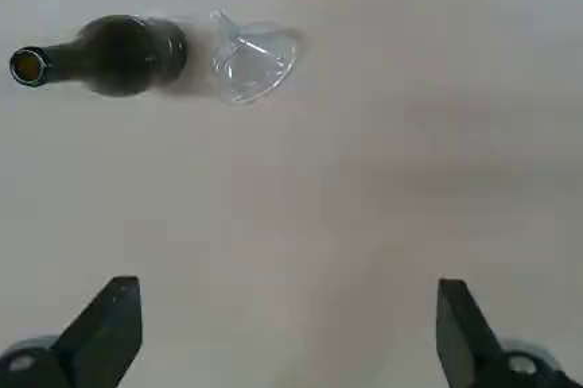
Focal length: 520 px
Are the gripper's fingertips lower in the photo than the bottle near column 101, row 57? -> Yes.
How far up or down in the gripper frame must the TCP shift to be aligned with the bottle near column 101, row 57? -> 0.066 m up.
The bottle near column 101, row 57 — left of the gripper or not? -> yes
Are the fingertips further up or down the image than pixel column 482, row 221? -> In the image, the fingertips appear further down.
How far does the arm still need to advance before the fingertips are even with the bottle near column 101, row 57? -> About 0.324 m, forward only.
